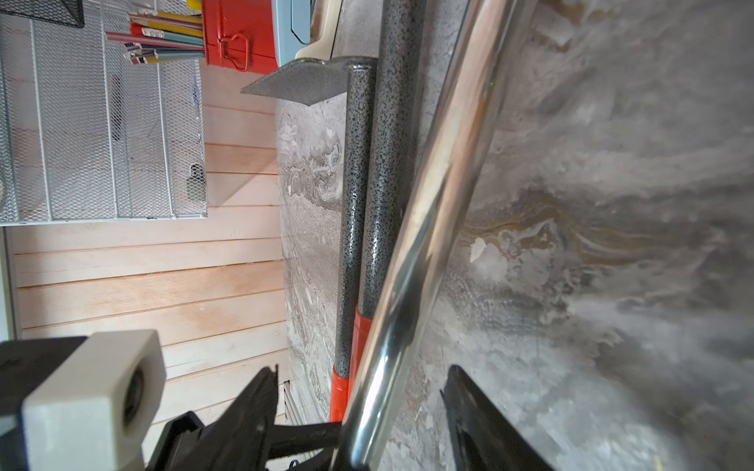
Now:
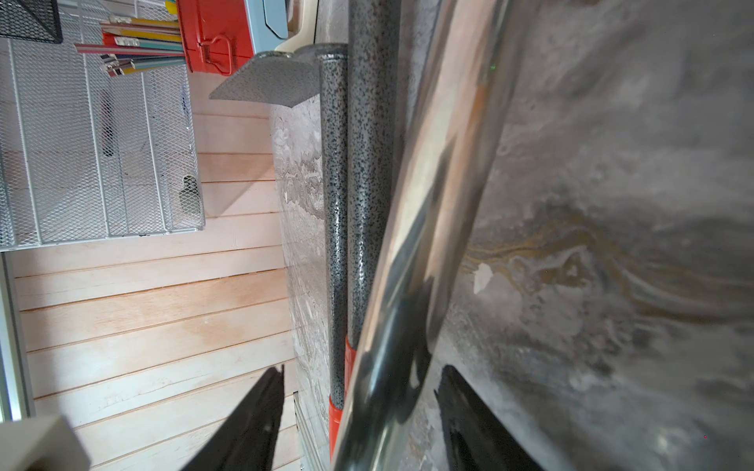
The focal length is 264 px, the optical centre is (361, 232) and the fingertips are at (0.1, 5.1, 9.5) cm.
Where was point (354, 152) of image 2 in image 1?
[377, 146]
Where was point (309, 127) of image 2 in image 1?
[321, 125]
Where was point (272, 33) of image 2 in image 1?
[296, 38]
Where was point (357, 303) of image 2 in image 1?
[370, 275]
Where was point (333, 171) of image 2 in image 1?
[354, 162]
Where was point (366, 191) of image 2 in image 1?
[385, 179]
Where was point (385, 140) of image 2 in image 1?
[403, 138]
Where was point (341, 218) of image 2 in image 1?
[358, 204]
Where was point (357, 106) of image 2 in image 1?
[383, 109]
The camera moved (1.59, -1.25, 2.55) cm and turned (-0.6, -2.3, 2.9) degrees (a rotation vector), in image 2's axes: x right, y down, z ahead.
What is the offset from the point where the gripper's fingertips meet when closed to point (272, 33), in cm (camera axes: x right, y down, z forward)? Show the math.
Match in image 1: (296, 38)
Lens distortion: small
With the camera's turn undone = (296, 38) rotated by (0.6, 2.3, -2.9) degrees = (297, 39)
Shift in x = 297 − 272 = 25 px
Pixels from centre = 297 − 361 = -64 px
Depth = (focal length × move right − pixels from centre × move ahead) ÷ shift = (264 × 1.59 − (-64) × 2.55) ÷ 25 = (419.76 − (-163.2)) ÷ 25 = 582.96 ÷ 25 = 23.3 cm
Right of the camera ≈ -7.9 cm
Down from the camera ≈ -16.4 cm
From the fingertips = (right, down, depth) − fingertips = (-7.9, -16.4, 23.3) − (0.1, 5.1, 9.5) = (-8.0, -21.5, 13.8) cm
Between the fingers? no
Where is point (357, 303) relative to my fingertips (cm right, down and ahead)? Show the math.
Match in image 1: (370, 275)
Lens distortion: small
With the camera's turn undone = (370, 275) rotated by (0.6, 2.3, -2.9) degrees = (383, 271)
Shift in y = 271 − 303 = -32 px
Pixels from centre = 271 − 232 = 39 px
Depth = (focal length × move down − pixels from centre × move ahead) ÷ shift = (264 × (-1.25) − 39 × 2.55) ÷ (-32) = (-330 − 99.45) ÷ (-32) = -429.45 ÷ (-32) = 13.4 cm
Right of the camera ≈ -0.2 cm
Down from the camera ≈ 3.4 cm
From the fingertips = (right, down, depth) − fingertips = (-0.2, 3.4, 13.4) − (0.1, 5.1, 9.5) = (-0.3, -1.7, 3.9) cm
Between the fingers? no
